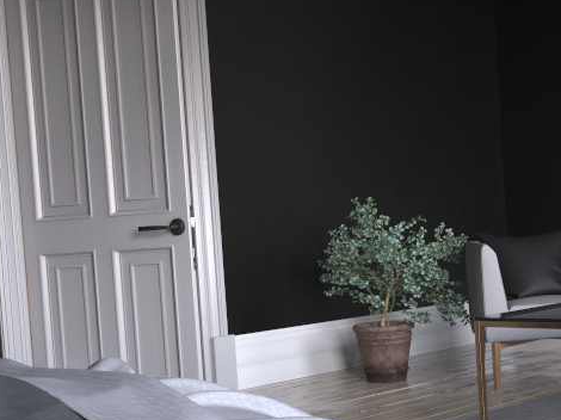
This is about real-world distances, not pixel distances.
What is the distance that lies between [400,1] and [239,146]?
1.84 meters

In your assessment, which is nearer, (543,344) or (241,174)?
(241,174)

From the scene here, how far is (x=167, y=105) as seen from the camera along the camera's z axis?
16.5 feet

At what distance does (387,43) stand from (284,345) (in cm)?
227

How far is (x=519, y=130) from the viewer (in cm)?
808

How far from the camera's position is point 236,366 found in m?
6.39

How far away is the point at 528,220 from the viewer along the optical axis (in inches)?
317

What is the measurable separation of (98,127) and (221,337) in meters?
1.62

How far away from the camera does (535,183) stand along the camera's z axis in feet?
26.2

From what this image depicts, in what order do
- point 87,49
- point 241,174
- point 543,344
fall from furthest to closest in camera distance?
point 543,344 → point 241,174 → point 87,49

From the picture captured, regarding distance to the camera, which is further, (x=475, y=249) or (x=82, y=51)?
(x=475, y=249)

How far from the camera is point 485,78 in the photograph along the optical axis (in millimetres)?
8121

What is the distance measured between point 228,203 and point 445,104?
2171 mm

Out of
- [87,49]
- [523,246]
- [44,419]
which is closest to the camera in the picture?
[44,419]

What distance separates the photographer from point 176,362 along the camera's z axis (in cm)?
507

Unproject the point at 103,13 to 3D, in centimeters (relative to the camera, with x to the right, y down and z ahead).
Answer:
(-83, -93, 526)

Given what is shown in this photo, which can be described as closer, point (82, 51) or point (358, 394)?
point (82, 51)

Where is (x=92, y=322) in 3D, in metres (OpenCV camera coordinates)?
(-0.92, 0.56, 5.36)

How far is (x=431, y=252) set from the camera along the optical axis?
611 cm

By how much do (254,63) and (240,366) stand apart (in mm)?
1860

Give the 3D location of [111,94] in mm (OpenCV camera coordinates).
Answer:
(-799, -546, 5248)

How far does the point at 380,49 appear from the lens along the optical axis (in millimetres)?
7377

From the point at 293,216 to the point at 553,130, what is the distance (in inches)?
91.8
